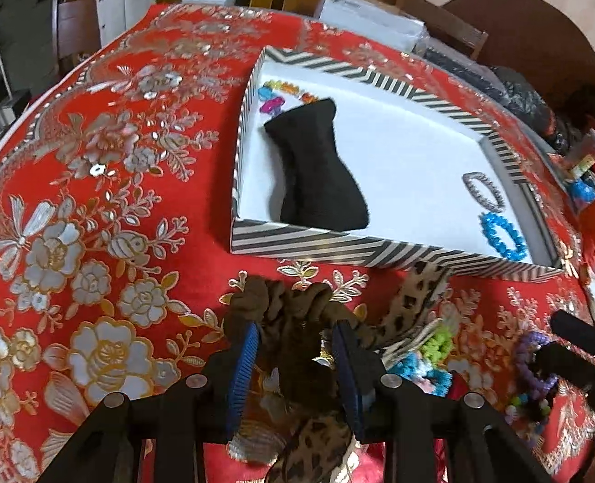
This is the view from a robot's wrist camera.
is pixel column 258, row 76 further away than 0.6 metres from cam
no
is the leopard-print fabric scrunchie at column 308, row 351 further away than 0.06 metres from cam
yes
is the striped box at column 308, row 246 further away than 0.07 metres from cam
yes
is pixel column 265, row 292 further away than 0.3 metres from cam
no
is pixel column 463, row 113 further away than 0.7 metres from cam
no
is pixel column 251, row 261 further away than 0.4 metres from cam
no
